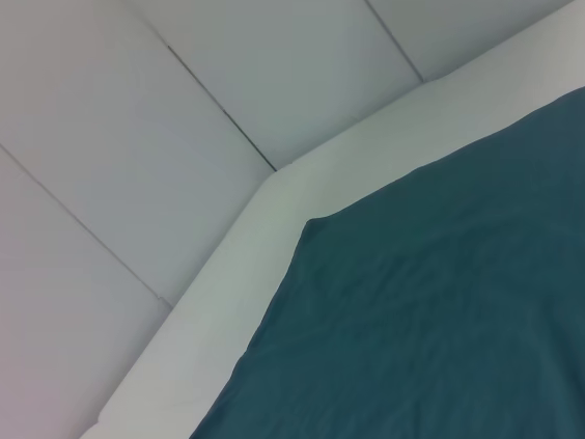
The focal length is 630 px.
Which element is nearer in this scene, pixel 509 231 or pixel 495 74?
pixel 509 231

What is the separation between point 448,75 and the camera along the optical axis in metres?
0.940

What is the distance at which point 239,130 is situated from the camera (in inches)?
48.48

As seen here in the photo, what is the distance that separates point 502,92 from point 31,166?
66.1 centimetres

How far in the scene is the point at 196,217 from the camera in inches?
43.89

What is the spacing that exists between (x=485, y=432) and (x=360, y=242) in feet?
1.131

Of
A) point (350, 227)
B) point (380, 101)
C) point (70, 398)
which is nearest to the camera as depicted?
point (350, 227)

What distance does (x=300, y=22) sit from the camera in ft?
3.308

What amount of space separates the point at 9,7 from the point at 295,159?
53.6 centimetres

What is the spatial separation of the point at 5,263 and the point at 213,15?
520 mm

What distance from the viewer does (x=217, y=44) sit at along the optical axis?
1113 mm

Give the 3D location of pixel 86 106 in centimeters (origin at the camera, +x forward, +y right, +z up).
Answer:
(102.4, -33.0, 18.1)

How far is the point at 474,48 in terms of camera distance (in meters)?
0.909

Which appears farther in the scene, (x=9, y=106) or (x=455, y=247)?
(x=9, y=106)

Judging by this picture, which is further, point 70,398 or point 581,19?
point 70,398

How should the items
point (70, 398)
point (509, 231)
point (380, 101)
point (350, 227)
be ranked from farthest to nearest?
1. point (380, 101)
2. point (70, 398)
3. point (350, 227)
4. point (509, 231)

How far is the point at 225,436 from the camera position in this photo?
56.3 cm

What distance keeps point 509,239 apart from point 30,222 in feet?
2.249

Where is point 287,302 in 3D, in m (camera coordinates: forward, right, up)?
(0.699, -0.005, -0.093)

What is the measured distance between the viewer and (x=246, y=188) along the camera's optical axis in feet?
3.978

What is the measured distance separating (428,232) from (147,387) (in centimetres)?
44.0

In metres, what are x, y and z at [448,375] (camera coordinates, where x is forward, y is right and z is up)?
(0.422, 0.105, -0.105)

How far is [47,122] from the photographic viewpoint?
3.178ft
